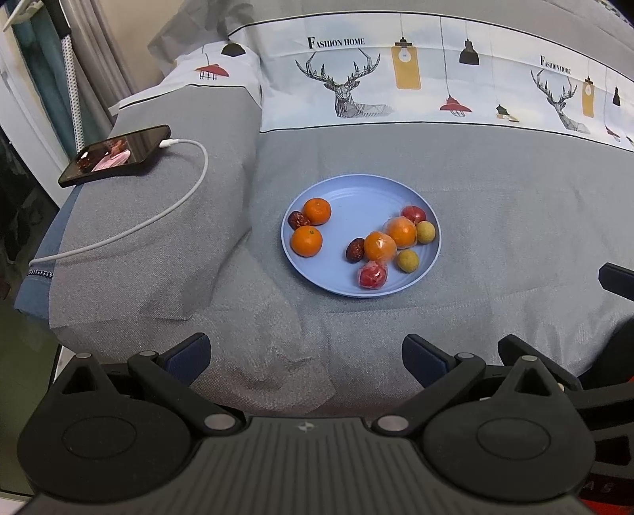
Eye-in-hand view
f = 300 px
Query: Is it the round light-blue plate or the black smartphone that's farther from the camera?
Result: round light-blue plate
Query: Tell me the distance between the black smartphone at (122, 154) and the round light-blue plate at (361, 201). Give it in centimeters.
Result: 31.2
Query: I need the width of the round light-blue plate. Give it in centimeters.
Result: 19.5
